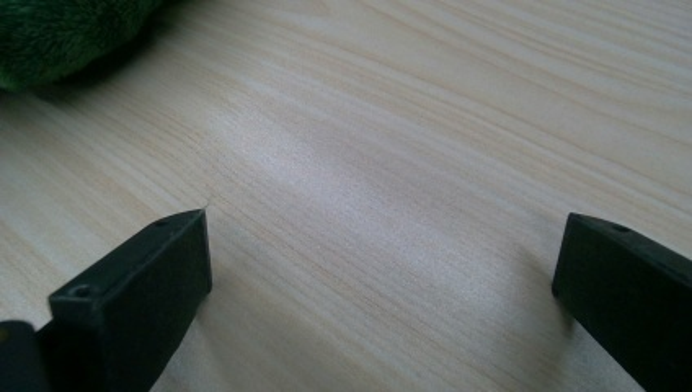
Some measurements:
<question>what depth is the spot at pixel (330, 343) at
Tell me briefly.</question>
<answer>The spot at pixel (330, 343) has a depth from the camera of 9.1 cm.</answer>
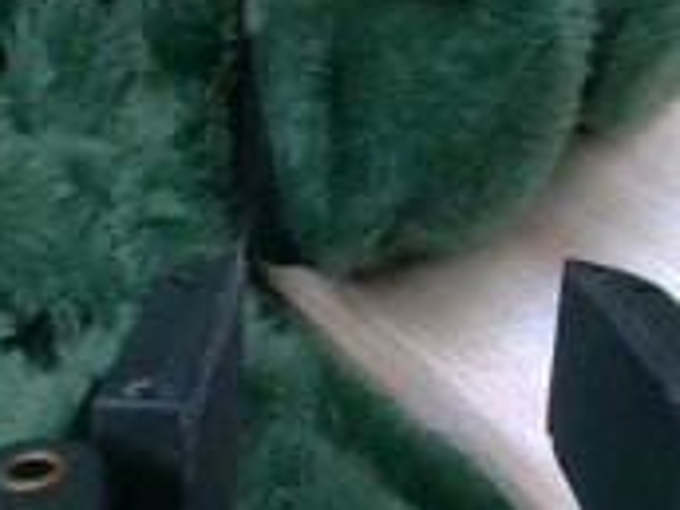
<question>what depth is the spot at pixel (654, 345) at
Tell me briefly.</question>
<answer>The spot at pixel (654, 345) has a depth from the camera of 7.6 cm.</answer>
